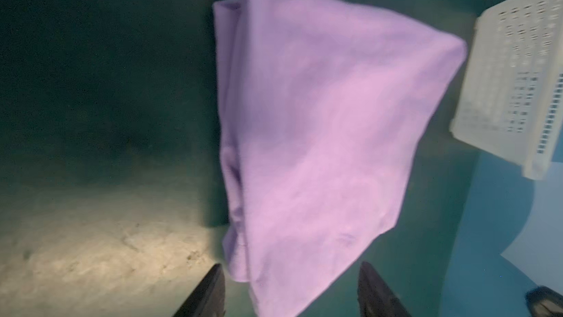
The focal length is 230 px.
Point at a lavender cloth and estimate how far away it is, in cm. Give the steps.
Pixel: (335, 73)
Opposite edges: (235, 280), (350, 3)
Size in the image = √((350 − 235)² + (280 − 3)²) = 300 px
Physical size ≈ 19.3 cm
Depth = focal length × physical size ÷ size in the image = 230 × 19.3 ÷ 300 = 14.8 cm
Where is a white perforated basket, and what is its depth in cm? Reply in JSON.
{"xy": [527, 49], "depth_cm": 29.7}
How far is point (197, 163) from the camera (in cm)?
14.5
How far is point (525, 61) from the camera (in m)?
0.30
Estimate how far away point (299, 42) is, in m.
0.14
